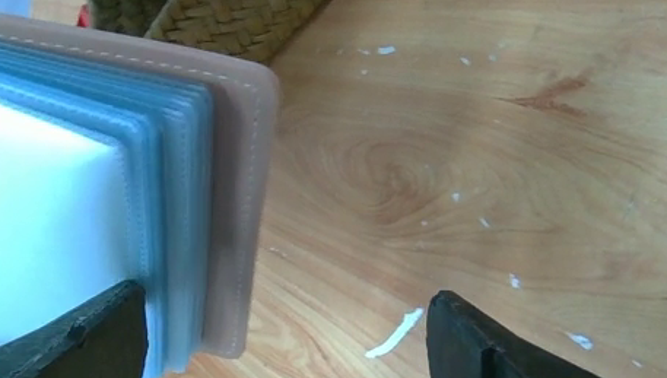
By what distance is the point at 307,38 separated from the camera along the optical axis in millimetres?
278

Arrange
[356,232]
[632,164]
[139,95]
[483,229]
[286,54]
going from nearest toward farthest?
[139,95] < [632,164] < [483,229] < [356,232] < [286,54]

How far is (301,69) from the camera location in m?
0.28

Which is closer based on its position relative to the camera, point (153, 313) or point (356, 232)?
point (153, 313)

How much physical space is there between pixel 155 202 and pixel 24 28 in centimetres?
4.2

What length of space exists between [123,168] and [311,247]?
150 mm

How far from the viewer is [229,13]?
253 mm

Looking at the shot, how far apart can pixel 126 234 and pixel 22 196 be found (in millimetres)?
23

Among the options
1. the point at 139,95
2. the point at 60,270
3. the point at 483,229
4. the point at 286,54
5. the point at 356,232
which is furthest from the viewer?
the point at 286,54

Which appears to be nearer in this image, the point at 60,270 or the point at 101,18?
the point at 60,270

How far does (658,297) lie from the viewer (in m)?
0.16

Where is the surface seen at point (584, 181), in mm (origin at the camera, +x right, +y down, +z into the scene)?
(70, -2, 178)

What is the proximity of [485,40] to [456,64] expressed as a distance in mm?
13

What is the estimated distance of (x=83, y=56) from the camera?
124mm

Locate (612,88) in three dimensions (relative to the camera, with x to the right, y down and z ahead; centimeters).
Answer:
(7.6, -2.7, 17.5)

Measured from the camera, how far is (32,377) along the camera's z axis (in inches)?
3.42

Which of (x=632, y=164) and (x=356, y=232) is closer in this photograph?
(x=632, y=164)

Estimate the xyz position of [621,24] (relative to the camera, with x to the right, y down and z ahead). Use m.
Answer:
(0.078, -0.044, 0.174)

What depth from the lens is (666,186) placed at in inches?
6.37

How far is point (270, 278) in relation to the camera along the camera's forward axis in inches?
11.30

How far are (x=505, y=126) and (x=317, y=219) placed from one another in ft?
0.31

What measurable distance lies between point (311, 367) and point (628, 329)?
135 millimetres

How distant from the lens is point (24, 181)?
12.9 centimetres
